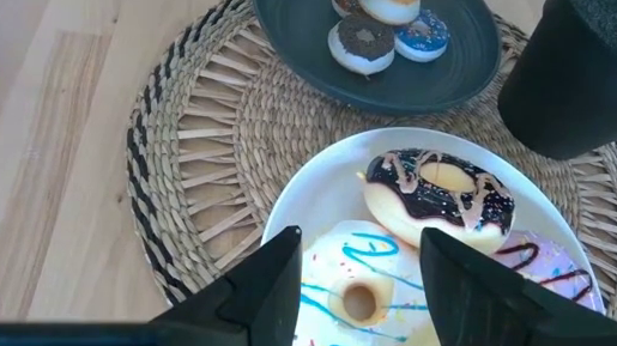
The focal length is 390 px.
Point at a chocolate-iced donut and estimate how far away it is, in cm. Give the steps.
Position in the image: (429, 190)
Opposite edges: (365, 192), (514, 207)
Size in pixels = sqrt((514 - 365)^2 + (207 - 192)^2) = 150 px
Physical size: about 7.5 cm
Depth = focal length * physical size / size in pixels = 390 * 7.5 / 150 = 19.5 cm
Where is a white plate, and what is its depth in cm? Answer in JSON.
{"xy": [320, 200], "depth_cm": 23.1}
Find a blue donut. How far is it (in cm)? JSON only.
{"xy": [427, 37], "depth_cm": 29.8}
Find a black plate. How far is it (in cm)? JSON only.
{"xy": [416, 86], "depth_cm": 29.0}
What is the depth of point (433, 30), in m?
0.304
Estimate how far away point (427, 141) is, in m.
0.250
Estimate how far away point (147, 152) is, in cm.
23.2
